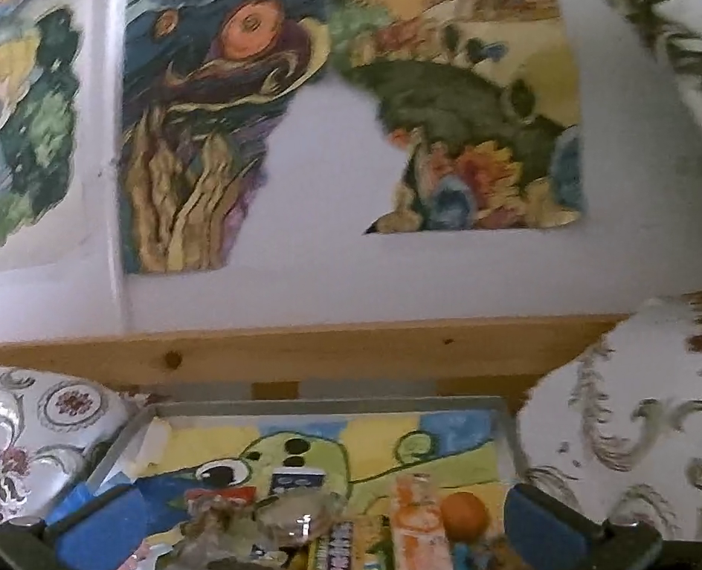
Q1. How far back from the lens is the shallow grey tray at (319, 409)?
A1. 52.7 cm

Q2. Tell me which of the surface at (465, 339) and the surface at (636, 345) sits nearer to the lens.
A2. The surface at (636, 345)

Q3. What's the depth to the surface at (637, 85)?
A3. 54.9 cm

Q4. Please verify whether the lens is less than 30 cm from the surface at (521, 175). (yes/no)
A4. No

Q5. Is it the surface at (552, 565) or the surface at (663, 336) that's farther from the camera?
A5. The surface at (663, 336)

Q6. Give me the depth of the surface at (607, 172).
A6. 56.4 cm

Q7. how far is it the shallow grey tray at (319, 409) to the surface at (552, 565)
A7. 44.2 cm

